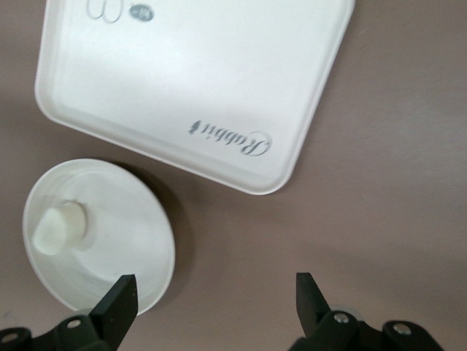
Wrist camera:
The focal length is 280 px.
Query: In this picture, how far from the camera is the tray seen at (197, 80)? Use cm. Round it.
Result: 30 centimeters.
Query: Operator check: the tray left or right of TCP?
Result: Left.
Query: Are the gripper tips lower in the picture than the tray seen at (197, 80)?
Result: Yes.
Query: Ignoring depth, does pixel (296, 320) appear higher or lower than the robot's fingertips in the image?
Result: Lower.
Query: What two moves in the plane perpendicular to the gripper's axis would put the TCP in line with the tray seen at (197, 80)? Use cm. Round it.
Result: Left: 3 centimeters, up: 14 centimeters.
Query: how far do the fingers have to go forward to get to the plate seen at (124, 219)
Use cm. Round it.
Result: 17 centimeters.
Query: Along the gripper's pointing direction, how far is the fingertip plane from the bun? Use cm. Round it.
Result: 15 centimeters.
